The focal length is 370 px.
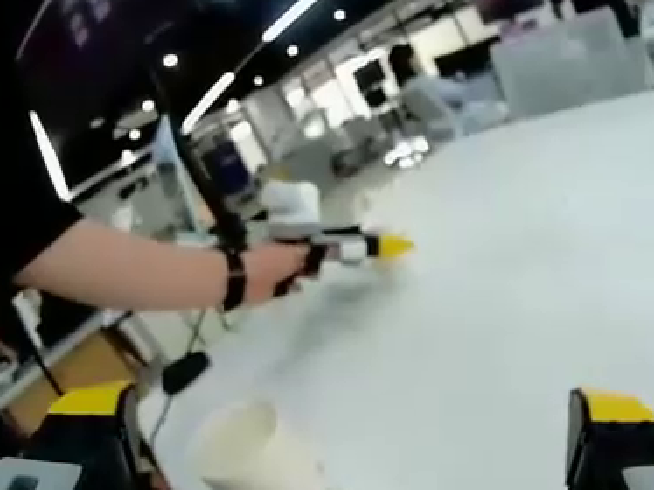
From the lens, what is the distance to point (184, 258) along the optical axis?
0.40m

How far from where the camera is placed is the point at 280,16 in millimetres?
4100

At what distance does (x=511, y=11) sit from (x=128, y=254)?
305.9 cm

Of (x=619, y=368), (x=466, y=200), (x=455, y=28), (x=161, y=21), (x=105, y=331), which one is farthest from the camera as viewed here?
(x=455, y=28)

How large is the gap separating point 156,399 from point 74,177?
227.24 inches

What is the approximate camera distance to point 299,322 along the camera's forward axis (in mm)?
556

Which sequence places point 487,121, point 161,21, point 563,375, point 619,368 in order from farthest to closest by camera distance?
point 487,121 > point 161,21 > point 563,375 > point 619,368

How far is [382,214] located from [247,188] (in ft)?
15.79

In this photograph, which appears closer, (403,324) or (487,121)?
(403,324)

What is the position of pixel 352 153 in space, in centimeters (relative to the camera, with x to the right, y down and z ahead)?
(35.4, -129.6, 513.6)

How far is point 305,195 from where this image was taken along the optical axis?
469mm

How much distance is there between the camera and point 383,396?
32.6 centimetres

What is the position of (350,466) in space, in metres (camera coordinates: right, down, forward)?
(0.017, 0.183, 0.267)

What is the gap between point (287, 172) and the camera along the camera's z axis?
5.13 meters

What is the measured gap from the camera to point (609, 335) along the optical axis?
9.22 inches

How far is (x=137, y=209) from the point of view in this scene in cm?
524.9

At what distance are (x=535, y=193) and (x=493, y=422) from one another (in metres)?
0.42

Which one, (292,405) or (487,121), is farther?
(487,121)

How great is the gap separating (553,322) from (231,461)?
28.6cm

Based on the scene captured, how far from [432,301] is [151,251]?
1.077 feet

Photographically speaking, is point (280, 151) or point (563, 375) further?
point (280, 151)

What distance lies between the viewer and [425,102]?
2.22 meters

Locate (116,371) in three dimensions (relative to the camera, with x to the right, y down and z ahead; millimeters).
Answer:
(-1070, 646, 1585)
